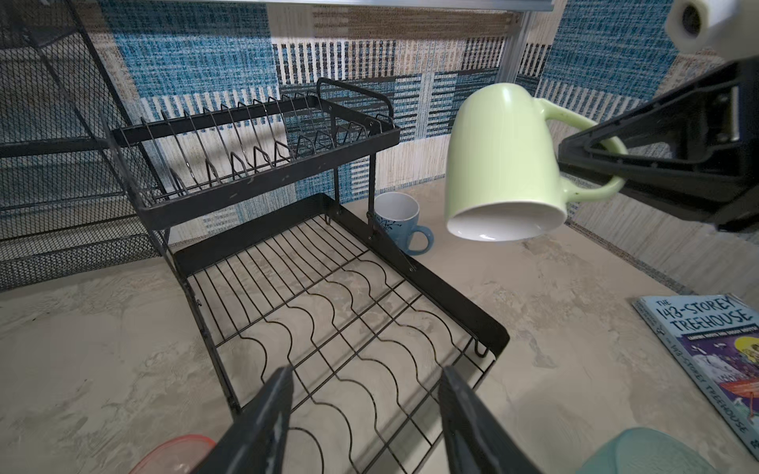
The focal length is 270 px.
Tell the distance of the fingers tips to the dish rack at 451,295. About 31.9 cm
